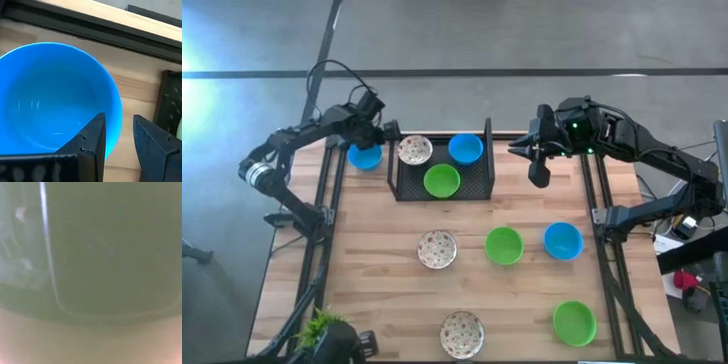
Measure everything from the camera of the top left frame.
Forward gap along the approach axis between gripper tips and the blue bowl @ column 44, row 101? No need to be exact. Approx. 0.06 meters
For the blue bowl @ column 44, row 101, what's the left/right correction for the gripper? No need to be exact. 0.07 meters left
